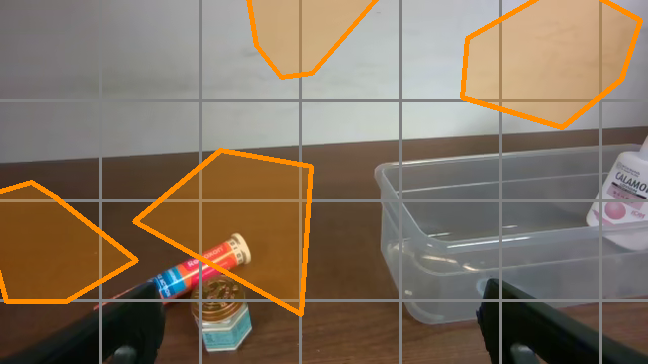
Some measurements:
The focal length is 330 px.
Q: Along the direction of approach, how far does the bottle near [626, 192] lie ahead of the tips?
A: roughly 8.9in
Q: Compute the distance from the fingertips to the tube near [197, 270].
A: roughly 9.8in
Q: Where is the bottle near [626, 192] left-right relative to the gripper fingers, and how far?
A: right by 12.2in
